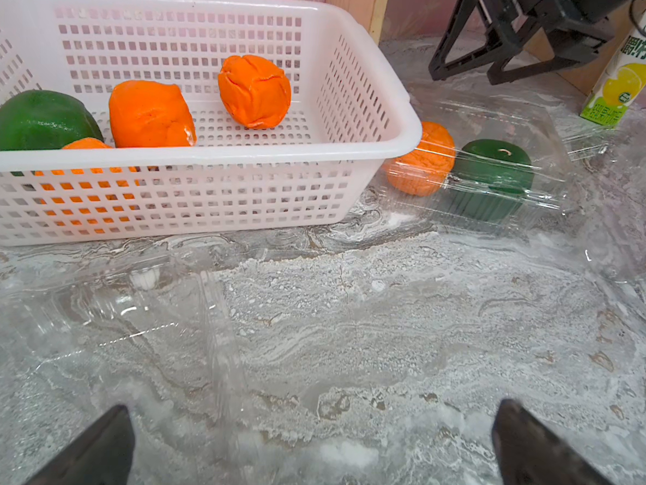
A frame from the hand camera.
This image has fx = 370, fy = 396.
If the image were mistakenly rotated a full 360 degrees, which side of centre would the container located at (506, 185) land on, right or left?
Right.
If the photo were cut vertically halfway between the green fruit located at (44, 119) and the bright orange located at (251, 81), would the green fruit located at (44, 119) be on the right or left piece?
Left.
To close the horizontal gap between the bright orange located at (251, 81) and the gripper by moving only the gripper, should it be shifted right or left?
Left.
